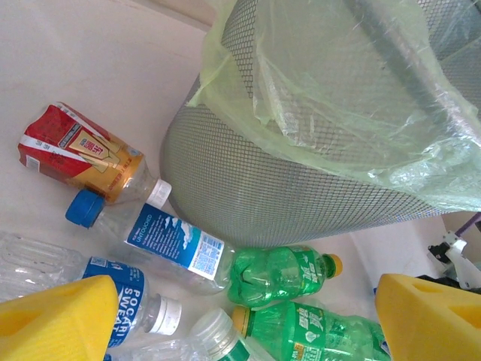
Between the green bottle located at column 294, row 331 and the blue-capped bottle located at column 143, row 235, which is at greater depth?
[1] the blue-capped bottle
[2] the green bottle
2
